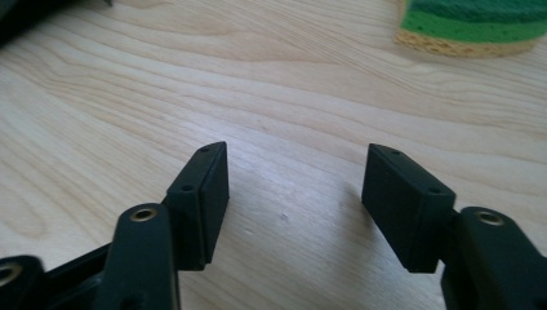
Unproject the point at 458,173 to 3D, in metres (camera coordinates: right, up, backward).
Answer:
(0.079, -0.008, -0.118)

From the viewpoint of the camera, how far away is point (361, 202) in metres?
0.111

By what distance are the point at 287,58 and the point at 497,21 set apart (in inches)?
4.04

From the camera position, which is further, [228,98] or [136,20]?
[136,20]

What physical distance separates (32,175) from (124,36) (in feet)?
0.284

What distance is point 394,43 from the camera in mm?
157

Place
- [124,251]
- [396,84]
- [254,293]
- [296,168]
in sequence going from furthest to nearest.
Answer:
[396,84] > [296,168] > [254,293] > [124,251]

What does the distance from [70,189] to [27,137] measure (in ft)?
0.120

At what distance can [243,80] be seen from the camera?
0.141 m

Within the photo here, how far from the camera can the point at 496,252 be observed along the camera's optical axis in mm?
53

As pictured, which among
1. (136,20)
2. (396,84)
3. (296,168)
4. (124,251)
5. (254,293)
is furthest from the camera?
(136,20)

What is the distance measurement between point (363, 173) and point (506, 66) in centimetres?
11.0

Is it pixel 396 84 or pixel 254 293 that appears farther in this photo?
pixel 396 84

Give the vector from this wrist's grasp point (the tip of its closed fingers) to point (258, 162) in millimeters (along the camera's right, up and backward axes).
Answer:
(-15, 3, -6)

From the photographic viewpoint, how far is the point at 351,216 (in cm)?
10.8

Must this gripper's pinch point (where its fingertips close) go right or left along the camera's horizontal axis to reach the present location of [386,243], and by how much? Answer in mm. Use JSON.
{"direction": "right", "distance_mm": 33}

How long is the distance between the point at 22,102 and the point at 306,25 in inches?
5.95

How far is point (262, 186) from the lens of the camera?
11.3cm

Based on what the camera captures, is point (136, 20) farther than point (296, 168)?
Yes

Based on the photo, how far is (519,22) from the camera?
0.135 m

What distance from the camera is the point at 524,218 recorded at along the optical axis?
10.9 centimetres

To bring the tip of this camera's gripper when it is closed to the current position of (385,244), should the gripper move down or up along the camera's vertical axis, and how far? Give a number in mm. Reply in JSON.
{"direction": "down", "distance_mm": 27}

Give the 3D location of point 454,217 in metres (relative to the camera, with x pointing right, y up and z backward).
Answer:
(0.044, -0.015, -0.067)

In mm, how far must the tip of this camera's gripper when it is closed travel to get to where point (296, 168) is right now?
5

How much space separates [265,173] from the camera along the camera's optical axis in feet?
0.381

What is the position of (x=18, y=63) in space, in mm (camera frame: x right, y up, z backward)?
(-132, 47, -145)

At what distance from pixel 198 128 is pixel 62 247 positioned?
0.068 metres
